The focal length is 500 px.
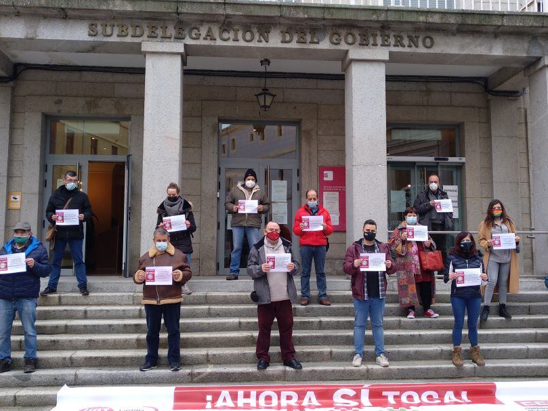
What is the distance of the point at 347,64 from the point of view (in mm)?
10193

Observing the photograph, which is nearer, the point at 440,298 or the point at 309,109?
the point at 440,298

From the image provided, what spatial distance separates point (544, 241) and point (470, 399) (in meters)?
5.29

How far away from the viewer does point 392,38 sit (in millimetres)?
10025

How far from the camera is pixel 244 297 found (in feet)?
29.0

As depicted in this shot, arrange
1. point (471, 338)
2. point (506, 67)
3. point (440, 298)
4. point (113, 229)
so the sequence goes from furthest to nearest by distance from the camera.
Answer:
point (113, 229)
point (506, 67)
point (440, 298)
point (471, 338)

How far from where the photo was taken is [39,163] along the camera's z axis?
1188cm

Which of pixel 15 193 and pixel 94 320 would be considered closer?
pixel 94 320

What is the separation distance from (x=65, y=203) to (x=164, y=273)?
3166 millimetres

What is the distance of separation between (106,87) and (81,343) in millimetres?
6751

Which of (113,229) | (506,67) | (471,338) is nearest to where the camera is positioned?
(471,338)

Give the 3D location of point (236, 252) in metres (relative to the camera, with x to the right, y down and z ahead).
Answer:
(-0.71, 0.90, 9.64)

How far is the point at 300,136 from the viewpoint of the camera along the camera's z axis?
12.5m

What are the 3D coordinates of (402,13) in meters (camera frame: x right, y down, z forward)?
(2.49, -3.73, 9.76)

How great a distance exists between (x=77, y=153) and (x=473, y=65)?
9496 mm

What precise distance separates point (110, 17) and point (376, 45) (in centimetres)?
520

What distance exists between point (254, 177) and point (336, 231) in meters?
3.38

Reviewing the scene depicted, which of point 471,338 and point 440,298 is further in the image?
point 440,298

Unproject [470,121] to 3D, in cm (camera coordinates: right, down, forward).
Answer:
(497, -213, 1267)

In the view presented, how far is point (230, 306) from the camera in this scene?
8549 mm

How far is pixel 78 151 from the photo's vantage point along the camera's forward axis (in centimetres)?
1243

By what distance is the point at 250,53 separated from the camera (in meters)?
10.2

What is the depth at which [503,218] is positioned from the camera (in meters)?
8.43
